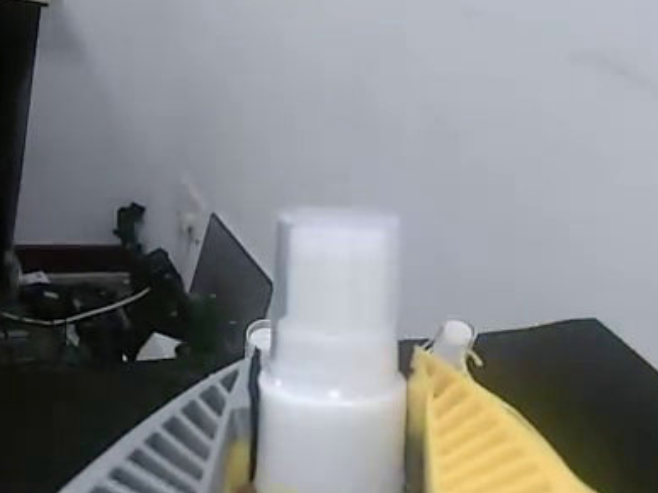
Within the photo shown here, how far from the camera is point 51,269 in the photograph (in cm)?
191.7

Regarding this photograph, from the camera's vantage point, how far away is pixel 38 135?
1.876m

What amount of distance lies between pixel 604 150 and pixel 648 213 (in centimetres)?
8.2

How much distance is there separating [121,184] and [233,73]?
541mm

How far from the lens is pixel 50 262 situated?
192.7cm

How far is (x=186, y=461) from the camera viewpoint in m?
0.106

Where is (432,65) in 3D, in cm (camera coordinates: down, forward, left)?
(-23.3, 99.2, -13.3)

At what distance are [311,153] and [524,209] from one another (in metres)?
0.435

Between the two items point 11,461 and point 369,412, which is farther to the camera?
point 11,461

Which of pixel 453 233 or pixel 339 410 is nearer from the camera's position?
pixel 339 410

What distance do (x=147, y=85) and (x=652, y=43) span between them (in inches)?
45.05

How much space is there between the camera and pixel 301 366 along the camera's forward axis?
0.397ft

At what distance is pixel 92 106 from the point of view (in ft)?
5.933

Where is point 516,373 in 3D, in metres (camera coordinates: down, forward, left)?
(0.111, 0.672, -0.164)

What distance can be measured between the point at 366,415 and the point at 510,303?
82.8cm

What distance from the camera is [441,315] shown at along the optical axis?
1.019 meters

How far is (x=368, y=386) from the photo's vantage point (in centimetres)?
12.1

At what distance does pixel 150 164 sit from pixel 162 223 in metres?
0.131

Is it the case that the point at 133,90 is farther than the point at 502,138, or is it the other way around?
the point at 133,90

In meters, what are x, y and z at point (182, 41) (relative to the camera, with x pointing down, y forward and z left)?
(-0.393, 1.507, 0.280)

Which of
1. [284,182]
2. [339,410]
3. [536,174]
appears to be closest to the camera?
[339,410]

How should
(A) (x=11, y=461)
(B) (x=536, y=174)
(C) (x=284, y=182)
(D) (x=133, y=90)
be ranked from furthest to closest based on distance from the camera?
(D) (x=133, y=90)
(C) (x=284, y=182)
(B) (x=536, y=174)
(A) (x=11, y=461)

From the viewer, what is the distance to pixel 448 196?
3.245ft
